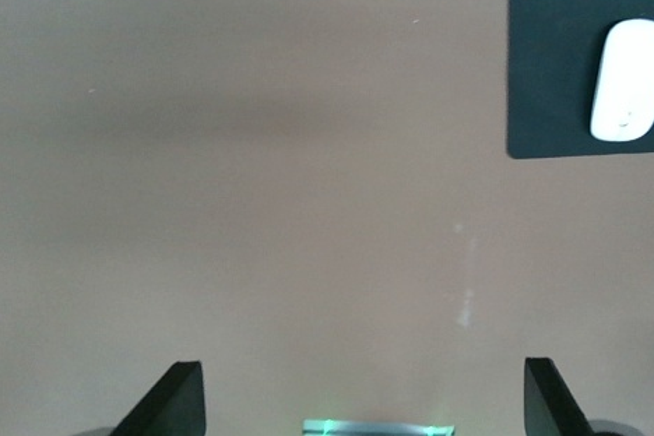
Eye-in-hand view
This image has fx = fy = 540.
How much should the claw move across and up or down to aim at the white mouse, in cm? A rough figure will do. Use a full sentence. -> Lining the jaws up with the white mouse requires a translation of 21 cm right and 12 cm up.
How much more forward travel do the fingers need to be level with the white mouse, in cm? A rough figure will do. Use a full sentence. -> The gripper's remaining advance to be level with the white mouse is 32 cm.
